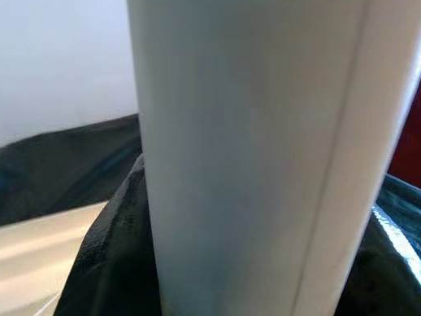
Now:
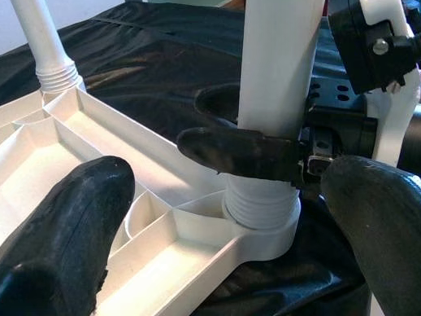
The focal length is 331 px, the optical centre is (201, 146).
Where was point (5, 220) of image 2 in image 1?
out of view
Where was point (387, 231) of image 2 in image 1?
on the gripper
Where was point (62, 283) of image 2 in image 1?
on the gripper
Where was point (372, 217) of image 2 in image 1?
on the gripper
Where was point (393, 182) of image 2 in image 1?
on the gripper
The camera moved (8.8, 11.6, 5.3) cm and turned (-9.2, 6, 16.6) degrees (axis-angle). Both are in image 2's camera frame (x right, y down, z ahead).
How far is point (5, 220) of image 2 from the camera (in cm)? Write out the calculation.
Same point in image 1: out of view, so can't triangulate
Depth by eye ≈ 27.0 cm
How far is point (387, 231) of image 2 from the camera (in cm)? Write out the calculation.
Same point in image 1: it moves with the camera, so can't triangulate
Depth by eye ≈ 7.2 cm
